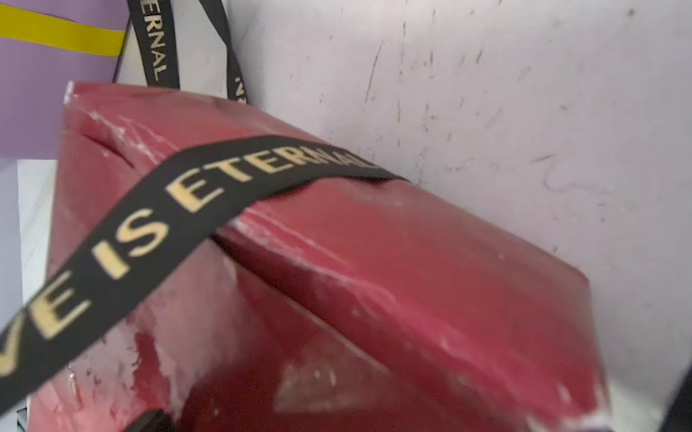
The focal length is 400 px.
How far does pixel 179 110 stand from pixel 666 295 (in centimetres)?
13.5

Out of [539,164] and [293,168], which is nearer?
[293,168]

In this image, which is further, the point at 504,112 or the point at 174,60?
the point at 174,60

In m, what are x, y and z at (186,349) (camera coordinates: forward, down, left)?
(0.087, 0.026, 0.034)

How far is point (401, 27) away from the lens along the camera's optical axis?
0.146 m

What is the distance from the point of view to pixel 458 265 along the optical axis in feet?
0.242

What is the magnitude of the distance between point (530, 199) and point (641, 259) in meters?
0.031

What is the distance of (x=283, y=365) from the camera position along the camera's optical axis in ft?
0.237

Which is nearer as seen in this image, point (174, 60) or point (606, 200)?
point (606, 200)

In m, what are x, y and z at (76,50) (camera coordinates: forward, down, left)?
(0.283, -0.110, 0.190)

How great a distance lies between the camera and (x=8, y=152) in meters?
0.304

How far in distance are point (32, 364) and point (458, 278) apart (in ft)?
0.228

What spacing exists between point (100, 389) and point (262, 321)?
0.219ft

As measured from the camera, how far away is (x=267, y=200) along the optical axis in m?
0.079

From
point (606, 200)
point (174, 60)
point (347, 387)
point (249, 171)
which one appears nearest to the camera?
point (347, 387)

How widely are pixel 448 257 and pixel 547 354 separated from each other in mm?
23

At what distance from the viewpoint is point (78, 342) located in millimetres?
64

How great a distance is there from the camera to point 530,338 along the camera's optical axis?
0.201ft

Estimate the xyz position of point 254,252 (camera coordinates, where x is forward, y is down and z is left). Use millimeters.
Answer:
(73, 6, 16)

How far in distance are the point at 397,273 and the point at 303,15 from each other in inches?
5.86

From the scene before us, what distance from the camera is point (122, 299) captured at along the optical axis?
6.7cm

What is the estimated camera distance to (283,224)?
7.3 cm

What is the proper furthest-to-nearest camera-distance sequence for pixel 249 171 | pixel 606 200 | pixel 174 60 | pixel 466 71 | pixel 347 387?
pixel 174 60, pixel 466 71, pixel 606 200, pixel 249 171, pixel 347 387
